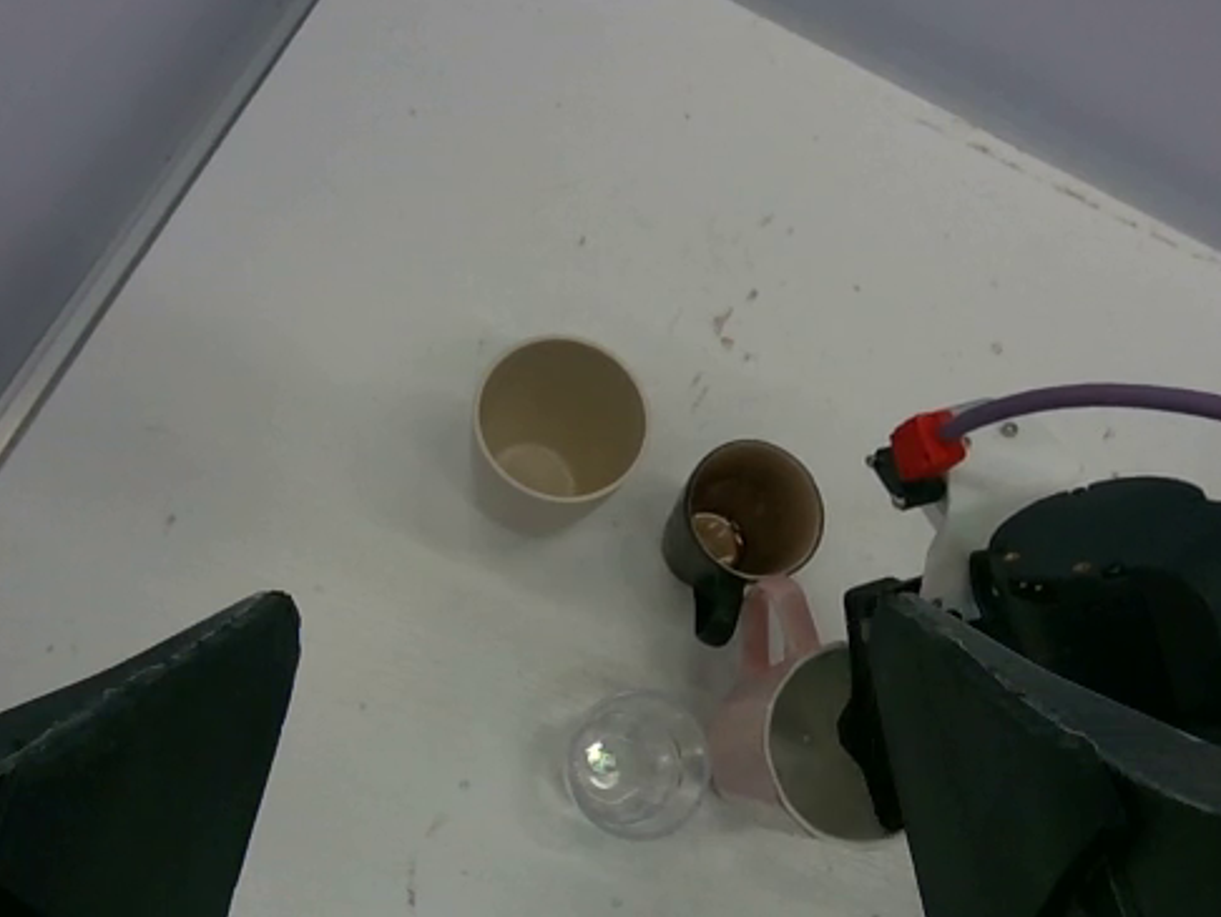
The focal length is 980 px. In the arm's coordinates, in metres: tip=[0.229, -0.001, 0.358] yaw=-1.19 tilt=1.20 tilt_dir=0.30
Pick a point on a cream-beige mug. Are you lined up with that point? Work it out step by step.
Cream-beige mug: pixel (558, 410)
Going straight down, the gripper lands at: (446, 802)
Error right in the image ≈ 0.041 m
Error up in the image ≈ 0.184 m
Image right, in the arm's axes = (cos(yaw), sin(yaw)) = (cos(-1.19), sin(-1.19)) = (0.372, -0.928)
Image up, in the arm's axes = (-sin(yaw), cos(yaw)) = (0.928, 0.372)
Move = error right × image right + error up × image up = 0.041 × (0.372, -0.928) + 0.184 × (0.928, 0.372) = (0.186, 0.030) m
Goal = tip + move = (0.229, -0.001) + (0.186, 0.030) = (0.415, 0.029) m
Distance to move = √(0.186² + 0.030²) = 0.188 m
Lined up (within 0.02 m)? 0.188 ≥ 0.02, so no
